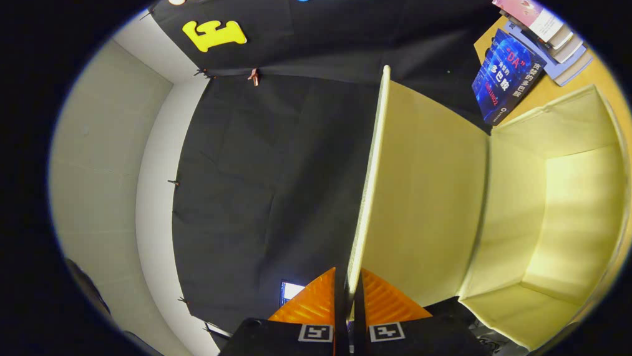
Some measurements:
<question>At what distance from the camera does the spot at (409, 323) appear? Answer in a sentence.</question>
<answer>The image puts the spot at (409, 323) at a depth of 5.6 cm.</answer>
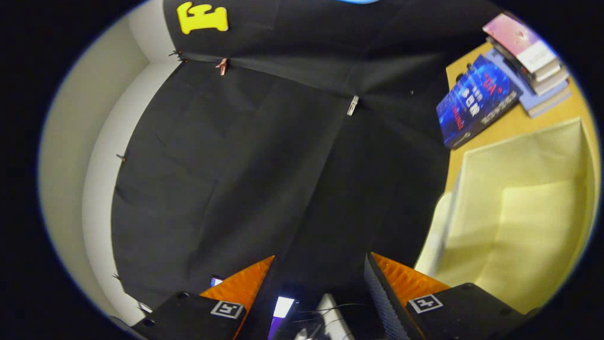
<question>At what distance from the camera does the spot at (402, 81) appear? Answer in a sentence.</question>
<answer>The image puts the spot at (402, 81) at a depth of 67.4 cm.</answer>
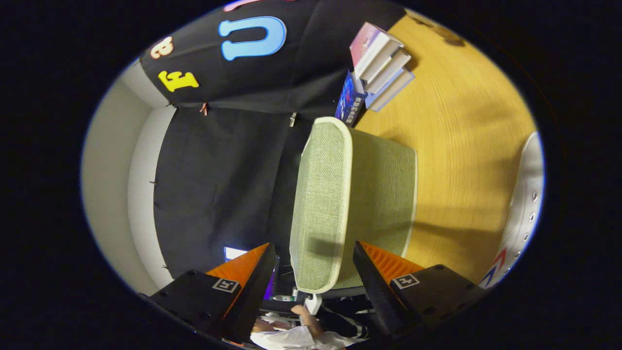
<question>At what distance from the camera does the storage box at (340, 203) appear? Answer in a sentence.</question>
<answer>The image puts the storage box at (340, 203) at a depth of 16.3 cm.</answer>
